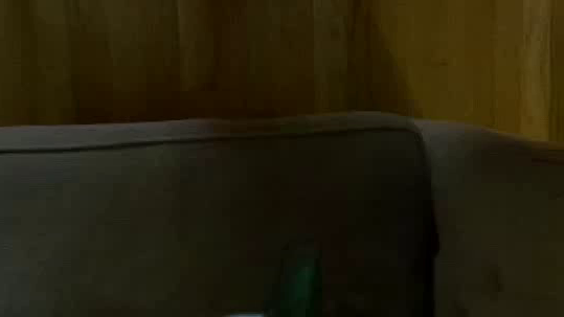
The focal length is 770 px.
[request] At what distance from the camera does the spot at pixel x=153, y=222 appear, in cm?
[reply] About 91.1 cm from the camera.
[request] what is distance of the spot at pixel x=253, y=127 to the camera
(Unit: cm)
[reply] Maybe 92.4 cm.
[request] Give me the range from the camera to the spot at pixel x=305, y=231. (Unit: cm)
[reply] It's roughly 92.6 cm from the lens.
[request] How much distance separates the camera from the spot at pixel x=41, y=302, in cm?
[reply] It's roughly 91.1 cm from the lens.
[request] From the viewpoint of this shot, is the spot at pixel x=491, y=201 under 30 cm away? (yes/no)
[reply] no
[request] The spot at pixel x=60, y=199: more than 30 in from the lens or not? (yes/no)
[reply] yes
